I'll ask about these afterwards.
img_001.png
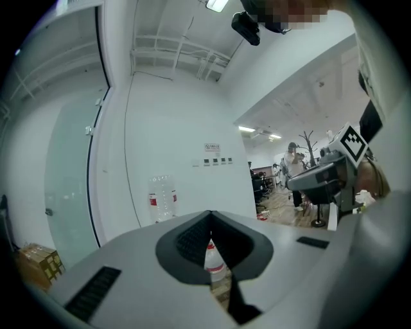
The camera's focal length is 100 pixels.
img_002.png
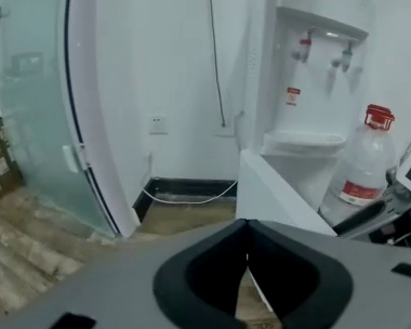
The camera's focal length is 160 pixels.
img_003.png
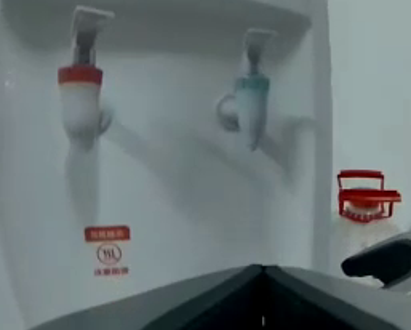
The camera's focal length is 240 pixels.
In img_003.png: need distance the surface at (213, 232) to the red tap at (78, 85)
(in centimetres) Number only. 15
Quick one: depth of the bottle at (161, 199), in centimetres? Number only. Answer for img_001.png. 75
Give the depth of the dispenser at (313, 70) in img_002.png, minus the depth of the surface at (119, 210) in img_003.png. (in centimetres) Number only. 11
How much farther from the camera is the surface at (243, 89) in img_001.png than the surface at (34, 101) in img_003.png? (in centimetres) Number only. 122
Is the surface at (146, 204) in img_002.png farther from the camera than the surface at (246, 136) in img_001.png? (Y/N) N.
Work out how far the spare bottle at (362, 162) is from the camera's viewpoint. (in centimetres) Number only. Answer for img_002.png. 43
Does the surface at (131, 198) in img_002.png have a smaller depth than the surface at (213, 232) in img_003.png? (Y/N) N.
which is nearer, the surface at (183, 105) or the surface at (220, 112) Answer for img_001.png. surface at (183, 105)
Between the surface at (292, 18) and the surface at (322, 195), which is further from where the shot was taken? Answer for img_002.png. surface at (322, 195)
